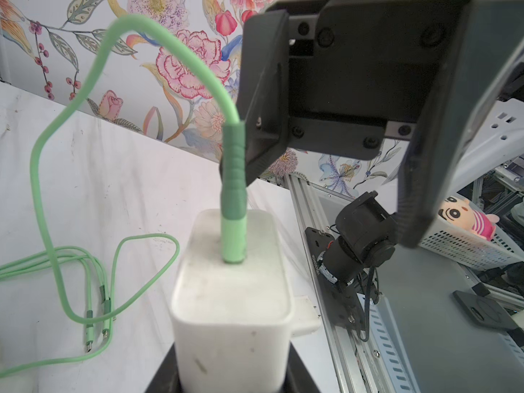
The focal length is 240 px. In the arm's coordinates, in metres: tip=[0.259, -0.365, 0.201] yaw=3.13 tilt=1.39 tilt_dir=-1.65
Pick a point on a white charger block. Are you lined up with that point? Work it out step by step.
White charger block: at (231, 299)
Where the gripper would land if it went straight down: (233, 348)
Gap right in the picture ≈ -0.017 m
Gap up in the picture ≈ -0.009 m, after correcting for the viewing angle (in raw pixels, the point is above the landing spot)
Picture right, in the arm's axes = (cos(yaw), sin(yaw)) = (cos(3.13), sin(3.13)) = (-1.000, 0.012)
Picture up, in the arm's axes = (-sin(yaw), cos(yaw)) = (-0.012, -1.000)
Move = gap right × picture right + gap up × picture up = -0.017 × (-1.000, 0.012) + (-0.009) × (-0.012, -1.000) = (0.017, 0.009) m
New position = tip + move = (0.259, -0.365) + (0.017, 0.009) = (0.276, -0.356) m
Distance to move = √(0.017² + 0.009²) = 0.019 m
Lined up (within 0.02 m)? 0.019 < 0.02, so yes
